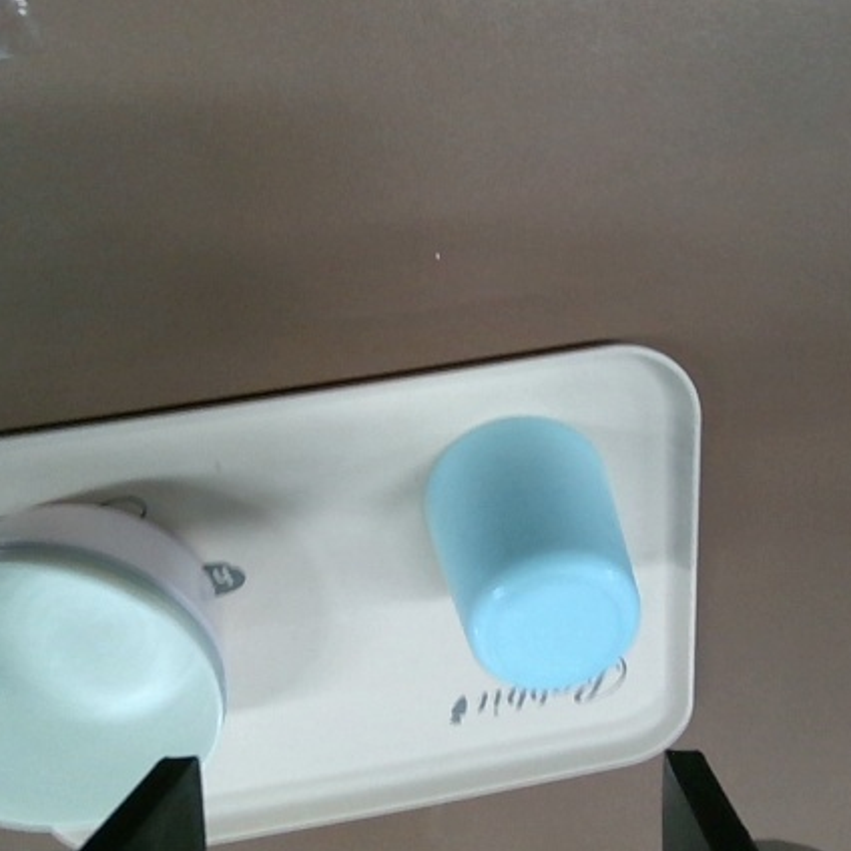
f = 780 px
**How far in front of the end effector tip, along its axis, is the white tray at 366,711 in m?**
0.192

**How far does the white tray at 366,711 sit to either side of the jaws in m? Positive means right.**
-0.046

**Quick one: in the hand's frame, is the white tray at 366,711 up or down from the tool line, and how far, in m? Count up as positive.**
-0.065

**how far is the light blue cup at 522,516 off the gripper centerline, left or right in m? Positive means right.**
+0.022

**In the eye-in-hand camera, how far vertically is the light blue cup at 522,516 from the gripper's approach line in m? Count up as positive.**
+0.040

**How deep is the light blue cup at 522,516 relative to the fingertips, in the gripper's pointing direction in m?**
0.093

